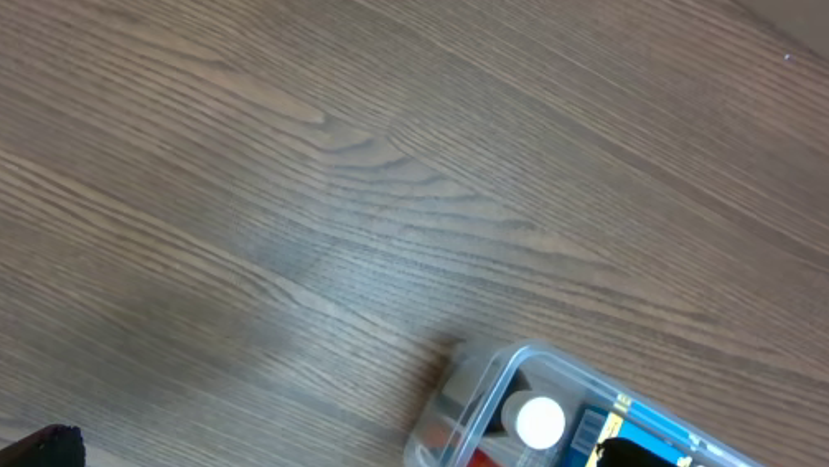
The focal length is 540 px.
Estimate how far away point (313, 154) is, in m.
0.393
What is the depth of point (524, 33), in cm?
42.4
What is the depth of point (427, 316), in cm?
40.9
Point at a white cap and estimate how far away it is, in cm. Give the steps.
Location: (541, 416)
Endpoints: (522, 441), (557, 406)
Size in the image = √((557 - 522)² + (441 - 406)²) = 49 px
Real size ≈ 2.8 cm
Depth = focal length · real size / size in the image = 540 · 2.8 / 49 = 30.9 cm
